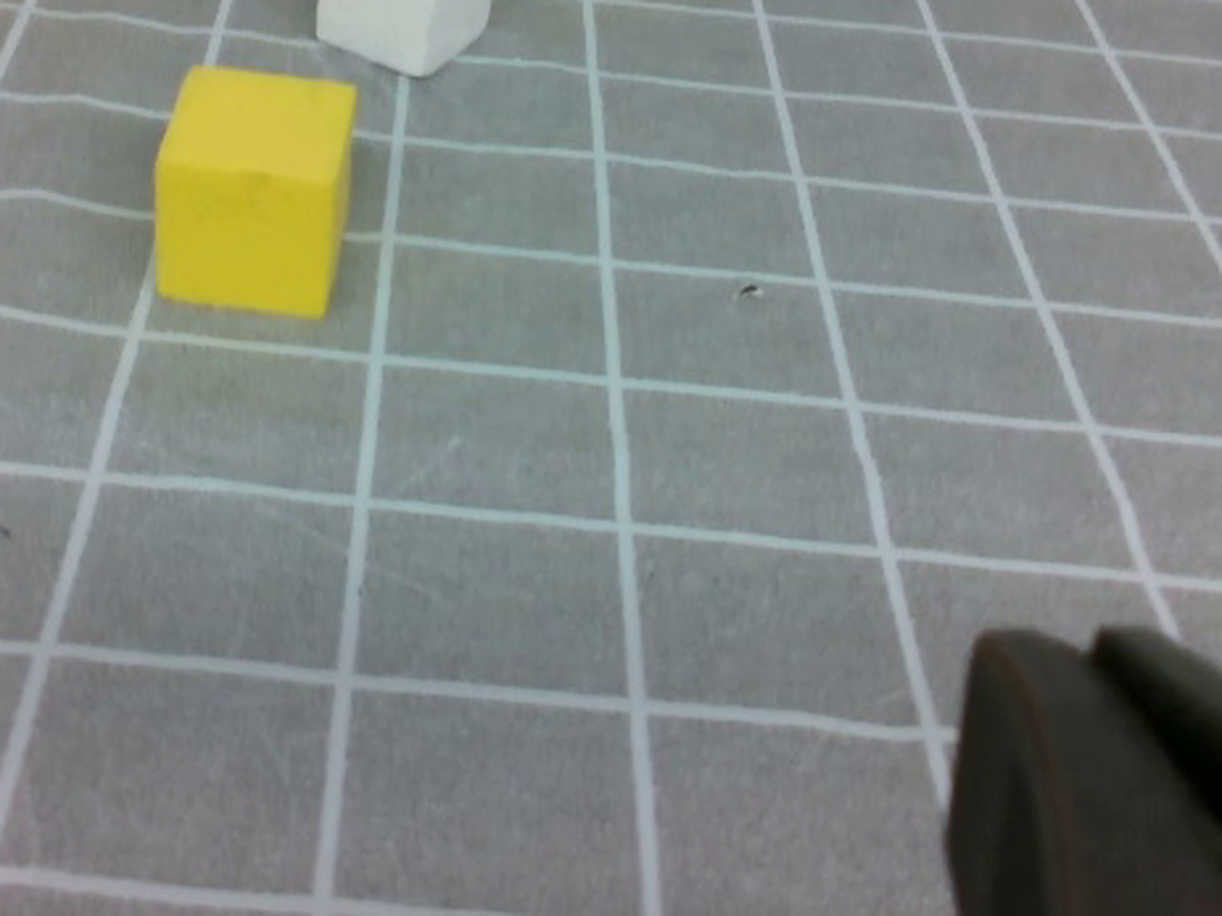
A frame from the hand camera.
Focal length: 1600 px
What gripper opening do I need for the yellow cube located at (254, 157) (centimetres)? Something like 3.7 centimetres.
